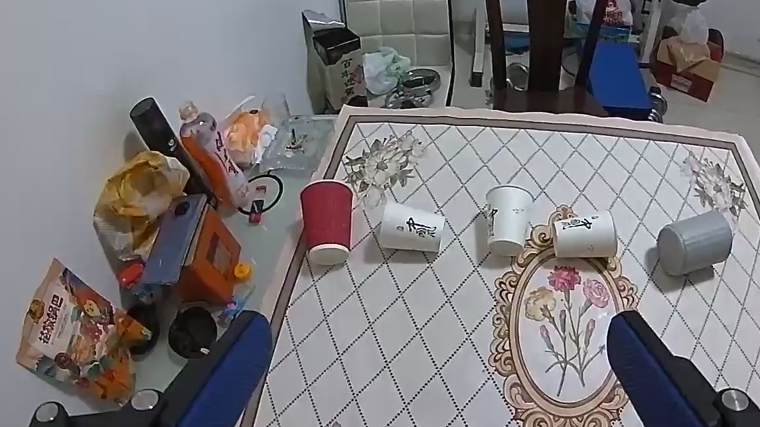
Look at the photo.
Input: To line the grey cup at (695,242) up horizontally with the red ribbed cup at (328,223) in the image, which way should it slide, left or right?
A. left
B. right
Output: A.
Input: If only the left half of the picture were kept, would the grey cup at (695,242) be cropped out?
A. yes
B. no
Output: A.
